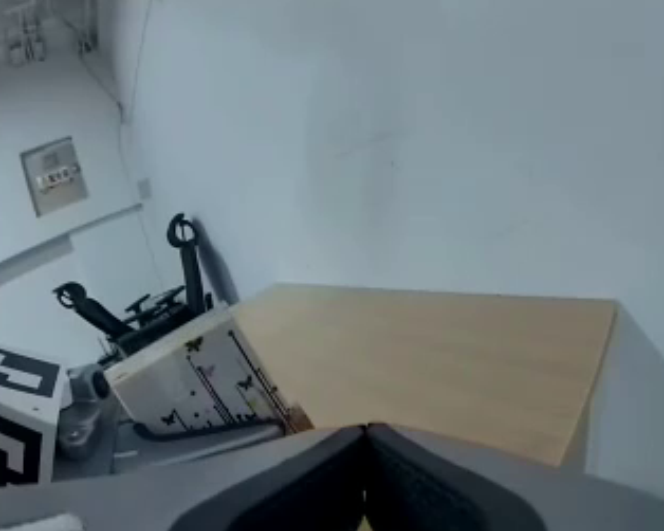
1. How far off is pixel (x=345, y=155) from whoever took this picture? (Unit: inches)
23.6
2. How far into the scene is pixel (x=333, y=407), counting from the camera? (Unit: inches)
13.5
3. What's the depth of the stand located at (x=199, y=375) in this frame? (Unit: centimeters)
17.7
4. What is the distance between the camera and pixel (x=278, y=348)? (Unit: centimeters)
56.5
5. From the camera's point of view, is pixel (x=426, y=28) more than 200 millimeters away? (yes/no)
yes
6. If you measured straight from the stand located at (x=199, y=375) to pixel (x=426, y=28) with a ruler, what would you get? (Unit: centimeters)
48.3
